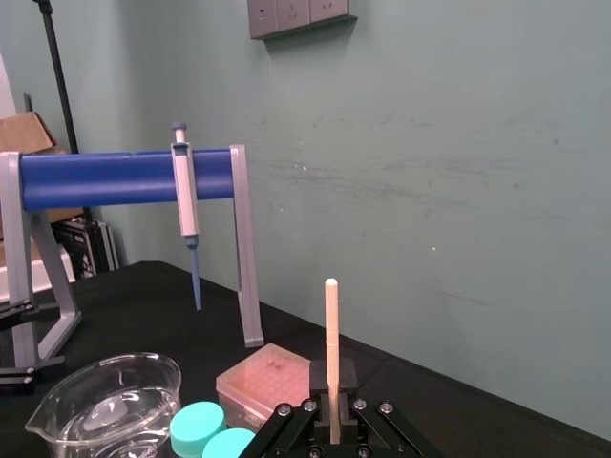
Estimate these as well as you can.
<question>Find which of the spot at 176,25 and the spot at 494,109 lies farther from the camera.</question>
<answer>spot at 176,25</answer>
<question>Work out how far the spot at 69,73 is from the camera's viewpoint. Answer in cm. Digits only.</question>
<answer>155.9</answer>
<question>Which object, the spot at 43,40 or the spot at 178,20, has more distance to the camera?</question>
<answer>spot at 43,40</answer>
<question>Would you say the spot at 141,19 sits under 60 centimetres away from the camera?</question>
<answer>No</answer>
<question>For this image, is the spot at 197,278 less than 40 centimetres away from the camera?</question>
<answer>No</answer>
